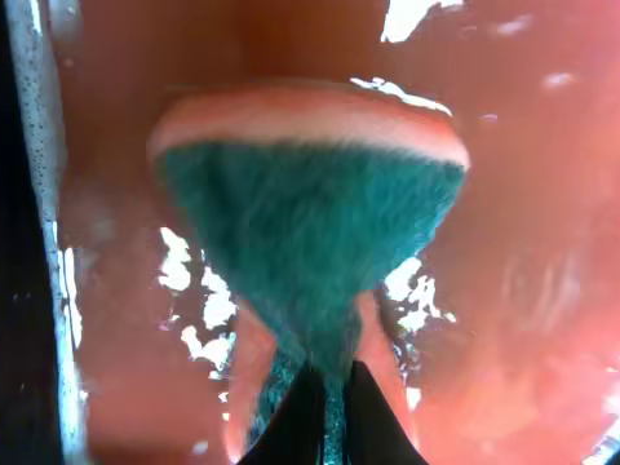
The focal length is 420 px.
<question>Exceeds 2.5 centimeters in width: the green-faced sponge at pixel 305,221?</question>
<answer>yes</answer>
